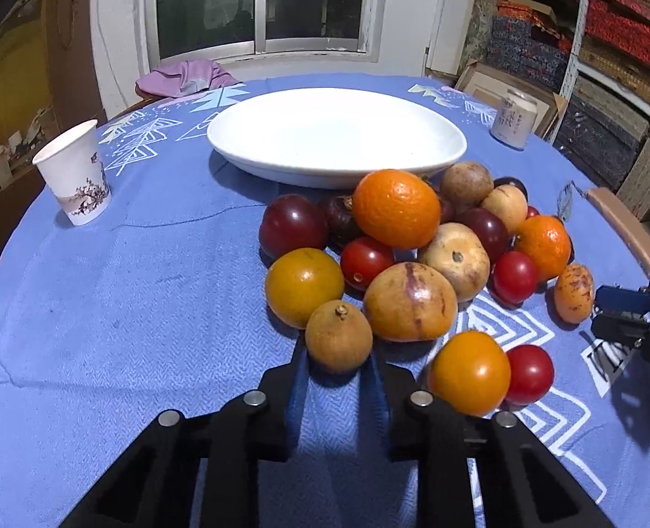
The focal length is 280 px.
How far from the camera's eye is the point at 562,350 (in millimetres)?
127

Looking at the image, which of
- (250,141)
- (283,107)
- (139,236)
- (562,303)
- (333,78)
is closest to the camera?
(562,303)

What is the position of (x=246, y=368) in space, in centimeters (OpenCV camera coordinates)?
(-3.8, 4.9, 12.4)

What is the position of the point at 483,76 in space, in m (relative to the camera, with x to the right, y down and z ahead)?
(0.830, -1.021, 1.083)

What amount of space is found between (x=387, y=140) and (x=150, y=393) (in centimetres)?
30.6

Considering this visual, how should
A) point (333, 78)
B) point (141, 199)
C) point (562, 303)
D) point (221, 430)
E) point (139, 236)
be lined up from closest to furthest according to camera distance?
point (221, 430), point (562, 303), point (139, 236), point (141, 199), point (333, 78)

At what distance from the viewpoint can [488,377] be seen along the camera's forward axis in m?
0.088

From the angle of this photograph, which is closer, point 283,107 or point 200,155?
point 200,155

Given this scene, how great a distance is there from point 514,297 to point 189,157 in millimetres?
319

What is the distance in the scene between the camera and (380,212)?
0.127 m

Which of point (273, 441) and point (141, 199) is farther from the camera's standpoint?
point (141, 199)

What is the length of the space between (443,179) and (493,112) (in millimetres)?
457

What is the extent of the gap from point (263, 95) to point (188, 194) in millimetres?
185

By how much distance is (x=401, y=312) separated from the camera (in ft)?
0.344

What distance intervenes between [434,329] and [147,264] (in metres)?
0.177

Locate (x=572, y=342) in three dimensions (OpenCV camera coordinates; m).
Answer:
(0.167, 0.051, 0.129)

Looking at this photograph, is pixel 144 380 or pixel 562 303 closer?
pixel 144 380

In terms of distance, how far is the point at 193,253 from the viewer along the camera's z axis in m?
0.171

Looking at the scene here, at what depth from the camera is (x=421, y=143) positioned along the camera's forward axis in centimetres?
27.9

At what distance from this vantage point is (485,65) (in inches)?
41.69

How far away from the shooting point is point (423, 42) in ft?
3.654

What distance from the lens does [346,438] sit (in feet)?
0.339

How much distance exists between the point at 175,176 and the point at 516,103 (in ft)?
1.524
